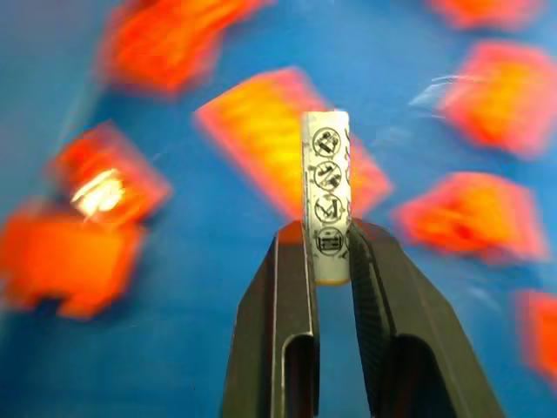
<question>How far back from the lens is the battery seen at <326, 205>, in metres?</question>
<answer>0.095m</answer>
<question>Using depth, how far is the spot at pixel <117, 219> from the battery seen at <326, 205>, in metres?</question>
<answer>0.072m</answer>
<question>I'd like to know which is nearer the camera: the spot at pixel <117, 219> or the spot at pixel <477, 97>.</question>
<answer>the spot at pixel <117, 219></answer>
